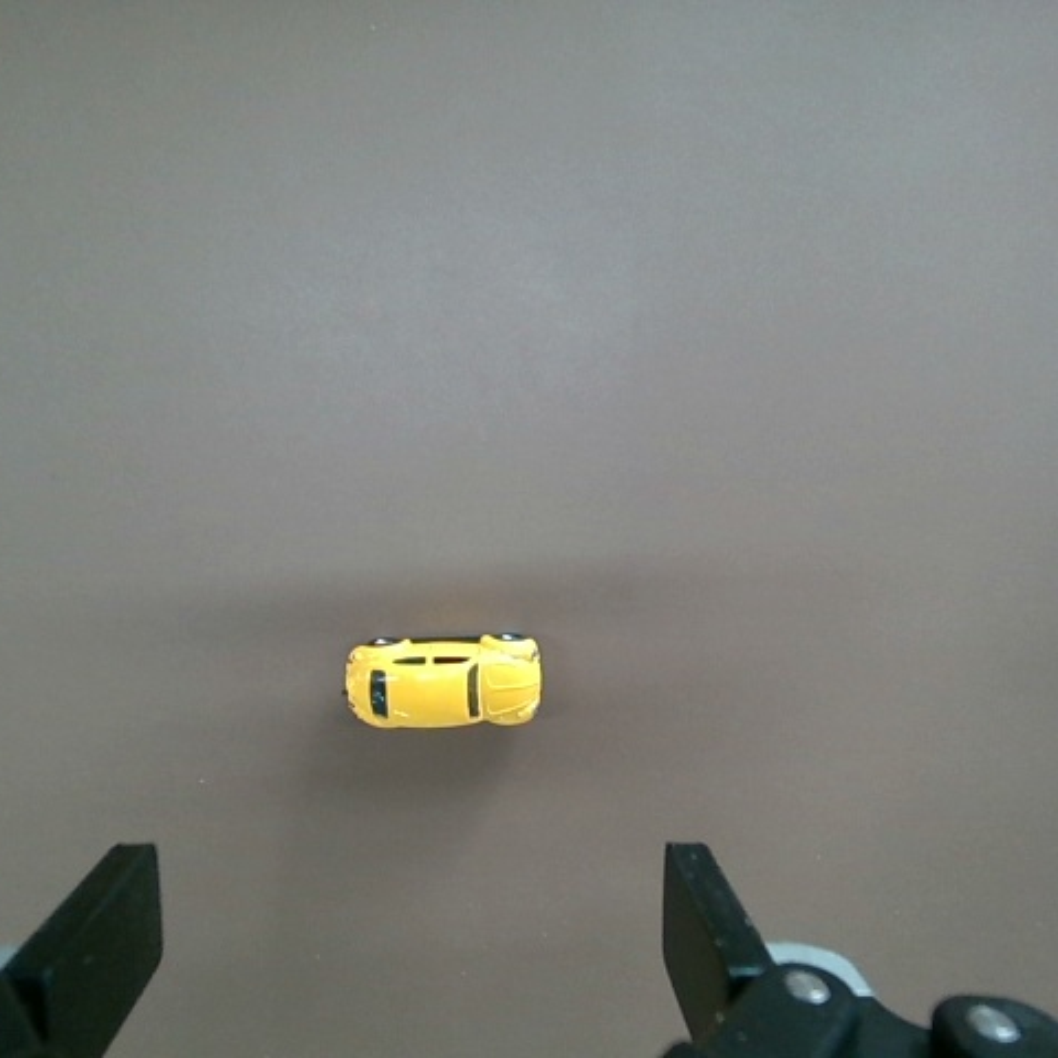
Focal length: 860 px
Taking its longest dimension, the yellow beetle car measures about 10 centimetres.
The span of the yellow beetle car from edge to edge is 5 centimetres.
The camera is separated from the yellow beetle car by 44 centimetres.
